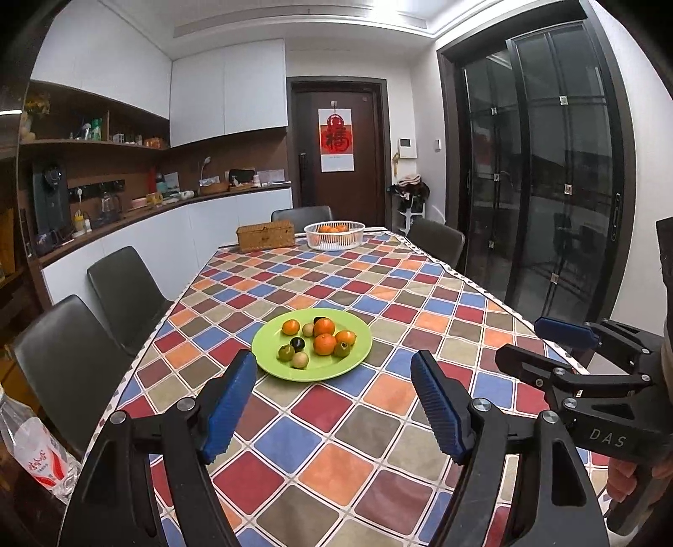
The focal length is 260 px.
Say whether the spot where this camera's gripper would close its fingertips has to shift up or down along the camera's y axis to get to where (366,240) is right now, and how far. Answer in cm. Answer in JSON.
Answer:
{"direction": "up", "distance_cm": 24.2}

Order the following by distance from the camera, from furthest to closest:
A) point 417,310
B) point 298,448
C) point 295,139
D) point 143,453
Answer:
point 295,139 > point 417,310 > point 298,448 > point 143,453

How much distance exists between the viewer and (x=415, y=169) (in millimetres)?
2343

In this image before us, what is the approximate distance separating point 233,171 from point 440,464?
2.40 m

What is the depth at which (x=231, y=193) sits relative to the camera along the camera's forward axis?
1903mm

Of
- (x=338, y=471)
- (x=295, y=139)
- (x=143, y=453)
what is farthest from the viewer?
(x=295, y=139)

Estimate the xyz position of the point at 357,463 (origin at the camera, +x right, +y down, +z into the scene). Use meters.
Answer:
(0.028, 0.210, 0.256)

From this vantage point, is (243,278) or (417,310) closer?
(417,310)

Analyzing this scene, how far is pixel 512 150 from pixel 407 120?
127.6cm

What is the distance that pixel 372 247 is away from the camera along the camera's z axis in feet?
3.43

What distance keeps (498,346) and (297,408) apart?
1.277 ft

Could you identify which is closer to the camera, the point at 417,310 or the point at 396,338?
the point at 396,338

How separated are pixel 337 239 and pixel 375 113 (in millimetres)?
2024

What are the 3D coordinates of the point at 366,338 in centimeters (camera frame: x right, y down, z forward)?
(6.0, 9.5, 46.0)

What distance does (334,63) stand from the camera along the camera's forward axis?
1805 millimetres

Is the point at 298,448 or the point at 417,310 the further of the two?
the point at 417,310

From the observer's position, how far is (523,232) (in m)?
1.26

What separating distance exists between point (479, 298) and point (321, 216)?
1078mm

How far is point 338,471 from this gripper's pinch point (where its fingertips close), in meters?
0.22

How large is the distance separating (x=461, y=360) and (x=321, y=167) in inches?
94.10

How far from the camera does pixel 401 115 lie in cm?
210.7

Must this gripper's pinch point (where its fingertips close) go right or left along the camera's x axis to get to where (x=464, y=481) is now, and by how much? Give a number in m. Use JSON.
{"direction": "right", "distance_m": 0.035}

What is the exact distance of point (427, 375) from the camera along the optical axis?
99mm

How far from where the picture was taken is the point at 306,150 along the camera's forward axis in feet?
7.48

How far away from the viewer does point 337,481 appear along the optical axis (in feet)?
0.77

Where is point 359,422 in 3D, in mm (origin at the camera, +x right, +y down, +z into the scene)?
(34, 183, 314)

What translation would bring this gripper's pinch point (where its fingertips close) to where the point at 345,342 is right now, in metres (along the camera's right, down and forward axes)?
(0.021, 0.063, 0.317)
